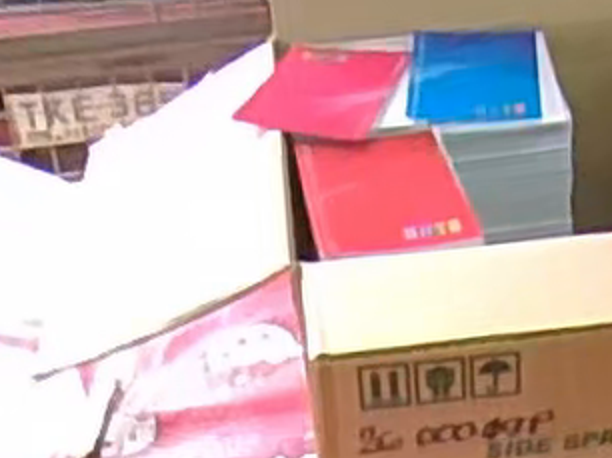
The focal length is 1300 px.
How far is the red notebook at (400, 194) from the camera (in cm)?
68.9
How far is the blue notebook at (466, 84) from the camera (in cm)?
80.9
